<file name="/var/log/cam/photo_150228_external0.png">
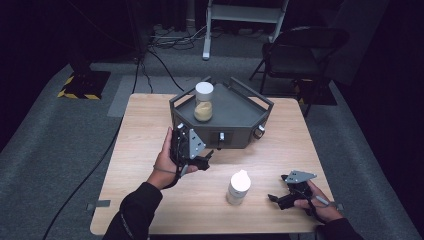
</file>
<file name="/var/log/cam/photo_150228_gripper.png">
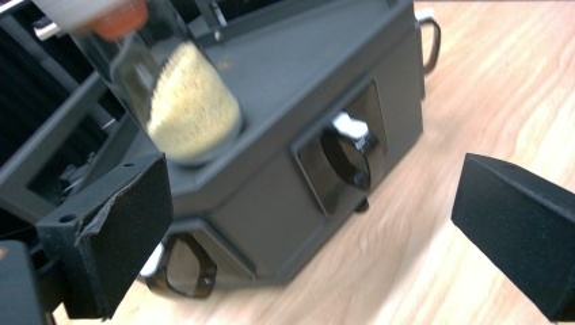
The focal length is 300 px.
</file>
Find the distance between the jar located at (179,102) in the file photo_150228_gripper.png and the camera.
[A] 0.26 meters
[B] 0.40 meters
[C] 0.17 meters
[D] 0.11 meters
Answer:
[C] 0.17 meters
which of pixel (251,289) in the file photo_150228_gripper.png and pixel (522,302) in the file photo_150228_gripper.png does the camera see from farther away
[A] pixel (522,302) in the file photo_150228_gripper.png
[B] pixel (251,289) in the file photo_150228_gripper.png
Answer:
[B] pixel (251,289) in the file photo_150228_gripper.png
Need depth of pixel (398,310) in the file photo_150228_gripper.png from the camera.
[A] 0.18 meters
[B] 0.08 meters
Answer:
[A] 0.18 meters
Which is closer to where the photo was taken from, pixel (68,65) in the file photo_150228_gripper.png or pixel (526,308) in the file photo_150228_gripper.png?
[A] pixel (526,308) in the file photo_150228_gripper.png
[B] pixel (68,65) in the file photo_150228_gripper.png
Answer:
[A] pixel (526,308) in the file photo_150228_gripper.png
